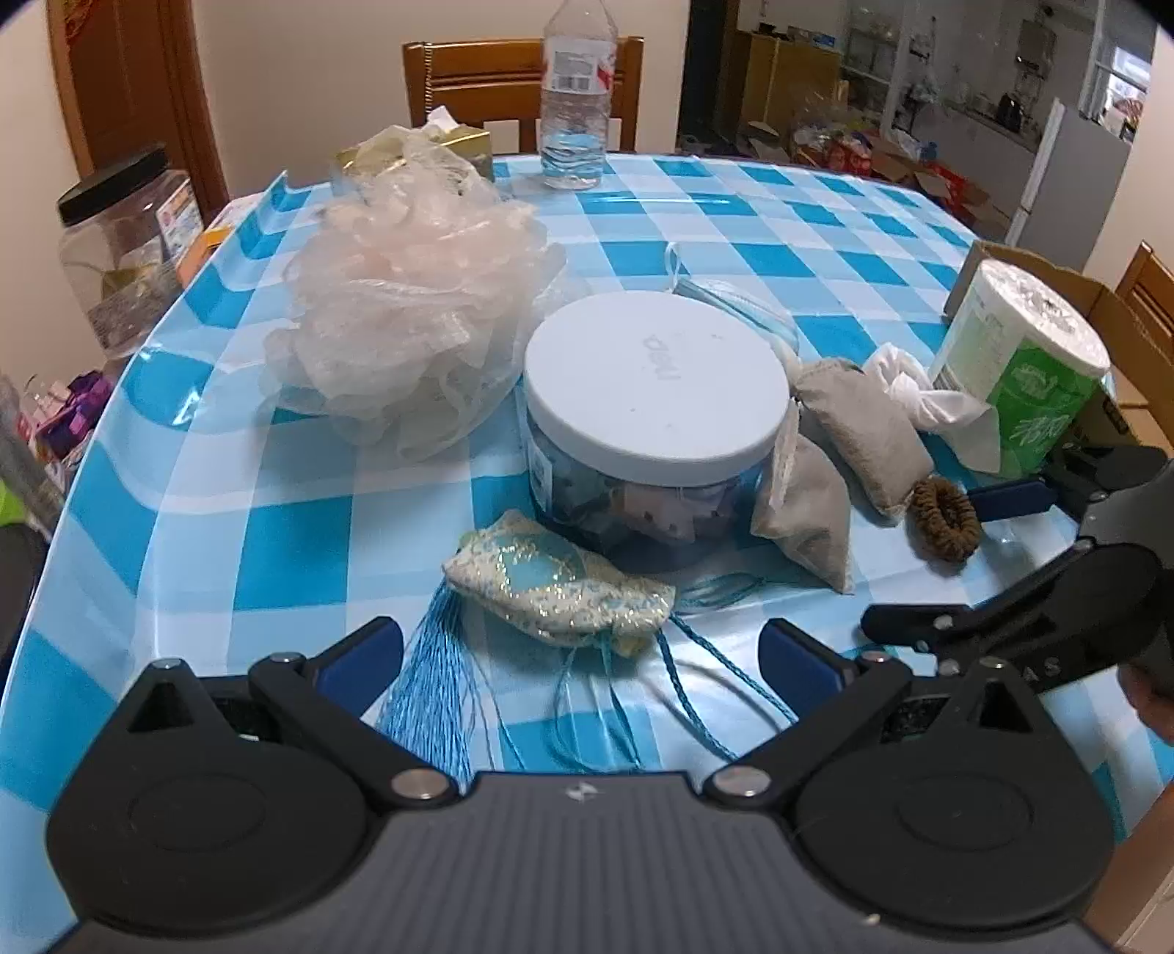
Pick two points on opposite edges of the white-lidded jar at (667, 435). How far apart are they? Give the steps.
Actual size ~ 8.3 cm
Opposite edges: (525, 387), (760, 466)
Apparent size = sqrt((760 - 525)**2 + (466 - 387)**2) = 248 px
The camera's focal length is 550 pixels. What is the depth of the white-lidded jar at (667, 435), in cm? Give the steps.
Depth = focal length * actual size / apparent size = 550 * 8.3 / 248 = 18.4 cm
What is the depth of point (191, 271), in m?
0.296
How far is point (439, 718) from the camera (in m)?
0.176
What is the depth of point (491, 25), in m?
1.328
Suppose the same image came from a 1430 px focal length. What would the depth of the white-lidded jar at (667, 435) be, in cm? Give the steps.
Depth = focal length * actual size / apparent size = 1430 * 8.3 / 248 = 47.9 cm
